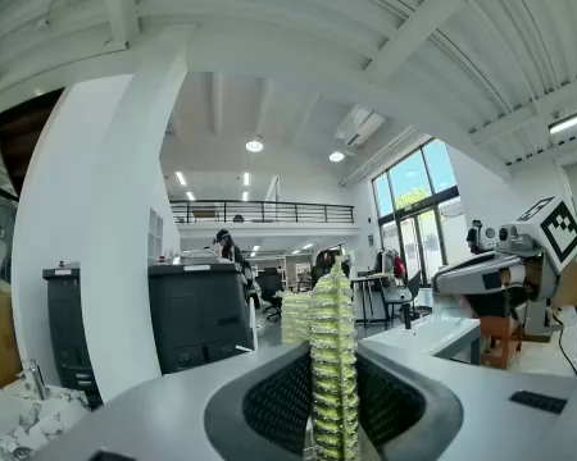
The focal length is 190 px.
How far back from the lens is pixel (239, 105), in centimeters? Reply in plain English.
The z-distance from the camera to pixel (239, 105) is 467.4 centimeters.
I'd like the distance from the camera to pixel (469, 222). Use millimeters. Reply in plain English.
Pixel (469, 222) has a depth from the camera of 2957 millimeters.
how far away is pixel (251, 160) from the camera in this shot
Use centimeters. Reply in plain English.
From where the picture was taken, pixel (251, 160) is about 605.3 centimeters away.
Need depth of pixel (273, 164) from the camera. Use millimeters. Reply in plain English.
Along the camera's viewing axis, pixel (273, 164) is 6253 millimeters out.
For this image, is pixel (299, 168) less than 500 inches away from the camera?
yes
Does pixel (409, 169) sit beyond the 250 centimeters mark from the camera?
yes
